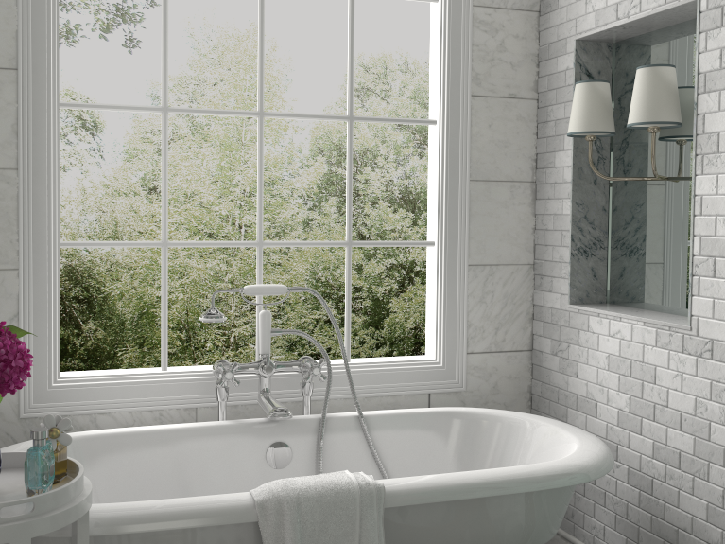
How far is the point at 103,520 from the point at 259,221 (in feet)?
4.93

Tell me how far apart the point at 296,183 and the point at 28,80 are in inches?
223

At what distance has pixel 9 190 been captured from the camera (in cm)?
299

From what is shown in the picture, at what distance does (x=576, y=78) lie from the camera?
11.3 feet

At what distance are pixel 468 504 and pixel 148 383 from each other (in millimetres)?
1353

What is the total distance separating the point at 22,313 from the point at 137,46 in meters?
5.54

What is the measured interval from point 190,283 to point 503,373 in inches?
202

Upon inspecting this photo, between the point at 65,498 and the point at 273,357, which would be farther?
the point at 273,357

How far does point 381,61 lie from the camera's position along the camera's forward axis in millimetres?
8852

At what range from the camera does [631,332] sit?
10.4 feet

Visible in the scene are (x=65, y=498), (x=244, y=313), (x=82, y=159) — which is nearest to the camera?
(x=65, y=498)

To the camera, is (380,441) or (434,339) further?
(434,339)

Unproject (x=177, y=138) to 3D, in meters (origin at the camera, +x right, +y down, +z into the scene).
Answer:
(-1.83, -1.32, 8.17)

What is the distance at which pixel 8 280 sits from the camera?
9.89 ft

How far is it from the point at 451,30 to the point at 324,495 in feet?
6.96

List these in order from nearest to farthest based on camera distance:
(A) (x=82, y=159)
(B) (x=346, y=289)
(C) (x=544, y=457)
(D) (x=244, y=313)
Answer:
(C) (x=544, y=457)
(B) (x=346, y=289)
(A) (x=82, y=159)
(D) (x=244, y=313)

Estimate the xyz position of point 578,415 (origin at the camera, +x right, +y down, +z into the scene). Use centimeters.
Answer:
(88, 59, 348)

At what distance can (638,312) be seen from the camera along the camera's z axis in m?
3.25

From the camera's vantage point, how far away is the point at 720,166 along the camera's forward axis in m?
2.73

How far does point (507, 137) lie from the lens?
3683mm

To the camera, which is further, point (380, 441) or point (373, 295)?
point (373, 295)

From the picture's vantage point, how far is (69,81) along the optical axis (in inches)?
306

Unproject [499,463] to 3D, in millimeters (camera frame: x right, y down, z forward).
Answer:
(523, 730, 3253)
